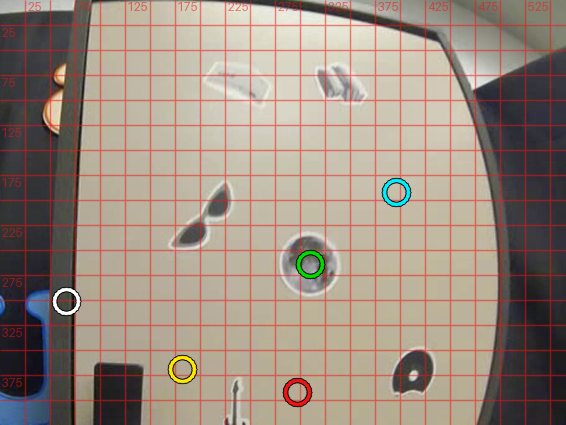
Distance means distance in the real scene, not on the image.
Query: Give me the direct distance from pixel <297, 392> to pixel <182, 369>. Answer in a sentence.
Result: Going straight from pixel <297, 392> to pixel <182, 369> covers 82 millimeters.
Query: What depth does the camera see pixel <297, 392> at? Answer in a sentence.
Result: Seen from the camera, pixel <297, 392> lies at a depth of 252 millimeters.
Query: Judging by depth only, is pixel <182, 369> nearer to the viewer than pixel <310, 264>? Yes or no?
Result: Yes.
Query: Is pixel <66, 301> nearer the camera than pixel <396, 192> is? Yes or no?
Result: Yes.
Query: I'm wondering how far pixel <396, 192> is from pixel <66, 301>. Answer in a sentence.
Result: The distance separating pixel <66, 301> and pixel <396, 192> is roughly 248 millimeters.
